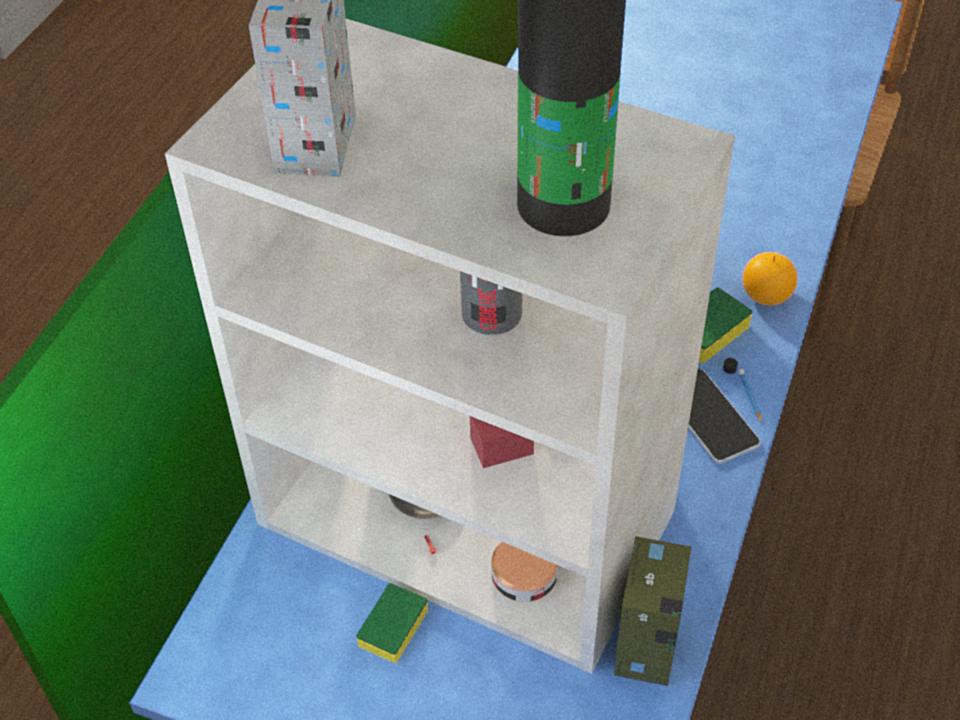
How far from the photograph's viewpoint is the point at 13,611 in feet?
5.08

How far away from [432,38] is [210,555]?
3.209ft

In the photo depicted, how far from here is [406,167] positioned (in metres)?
1.31

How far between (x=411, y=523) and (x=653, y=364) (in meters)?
0.56

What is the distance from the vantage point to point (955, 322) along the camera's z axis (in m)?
3.26

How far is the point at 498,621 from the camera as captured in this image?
1696 mm

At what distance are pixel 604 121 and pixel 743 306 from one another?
0.91 metres

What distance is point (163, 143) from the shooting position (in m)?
3.75

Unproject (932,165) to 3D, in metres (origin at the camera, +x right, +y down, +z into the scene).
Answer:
(1.218, -0.523, 3.636)

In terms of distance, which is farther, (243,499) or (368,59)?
(243,499)

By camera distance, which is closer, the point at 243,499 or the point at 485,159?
the point at 485,159

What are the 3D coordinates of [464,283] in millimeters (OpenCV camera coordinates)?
(-16, -80, 1405)

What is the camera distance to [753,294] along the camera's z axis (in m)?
2.04

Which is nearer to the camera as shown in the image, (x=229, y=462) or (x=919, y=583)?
(x=229, y=462)

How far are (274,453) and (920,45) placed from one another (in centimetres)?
292.3

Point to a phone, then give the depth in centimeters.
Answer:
(718, 423), 190.8 centimeters

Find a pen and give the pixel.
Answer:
[750, 393]

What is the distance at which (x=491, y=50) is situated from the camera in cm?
272.3

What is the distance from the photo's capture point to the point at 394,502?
1.79 metres
